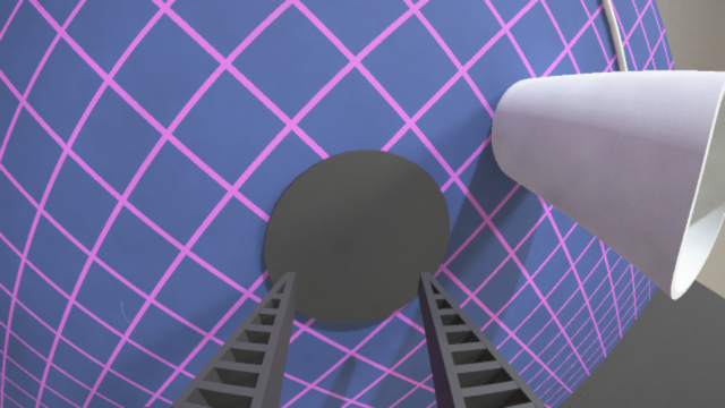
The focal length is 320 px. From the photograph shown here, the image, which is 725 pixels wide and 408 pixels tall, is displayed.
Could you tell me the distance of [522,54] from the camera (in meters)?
0.15

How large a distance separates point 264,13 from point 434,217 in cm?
12.4

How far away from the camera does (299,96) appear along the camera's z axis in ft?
0.41

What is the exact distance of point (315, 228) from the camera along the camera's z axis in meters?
0.14

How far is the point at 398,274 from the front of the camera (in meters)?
0.17

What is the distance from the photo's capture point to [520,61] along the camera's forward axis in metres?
0.15

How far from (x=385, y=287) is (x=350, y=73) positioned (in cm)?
10.8

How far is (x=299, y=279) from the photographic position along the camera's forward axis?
5.94 inches

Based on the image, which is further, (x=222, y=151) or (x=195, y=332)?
(x=195, y=332)

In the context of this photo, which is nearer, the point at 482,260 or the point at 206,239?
the point at 206,239

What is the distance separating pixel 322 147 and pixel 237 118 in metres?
0.04

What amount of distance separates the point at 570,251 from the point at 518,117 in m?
0.14

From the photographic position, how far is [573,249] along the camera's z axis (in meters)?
0.22

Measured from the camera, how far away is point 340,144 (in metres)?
0.14

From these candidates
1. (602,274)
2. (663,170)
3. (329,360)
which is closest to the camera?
(663,170)

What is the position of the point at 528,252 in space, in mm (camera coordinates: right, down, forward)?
(114, 33, 199)

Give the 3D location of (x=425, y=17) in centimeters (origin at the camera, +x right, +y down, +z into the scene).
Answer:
(2.9, -8.5, 12.8)
